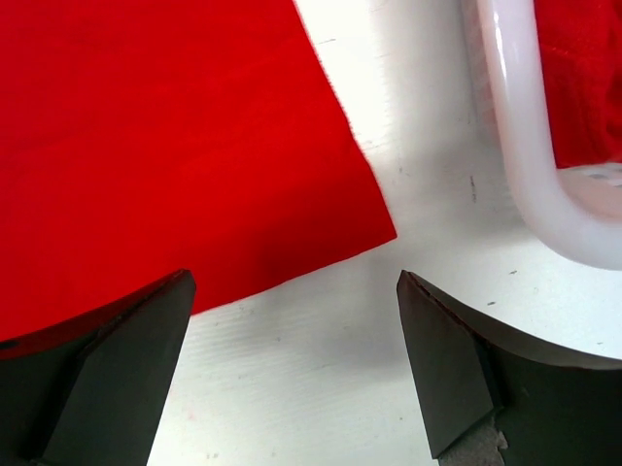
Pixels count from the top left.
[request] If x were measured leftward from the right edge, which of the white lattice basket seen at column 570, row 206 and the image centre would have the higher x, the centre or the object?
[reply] The centre
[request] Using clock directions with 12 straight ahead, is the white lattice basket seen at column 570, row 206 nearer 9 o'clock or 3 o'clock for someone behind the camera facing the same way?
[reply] 3 o'clock
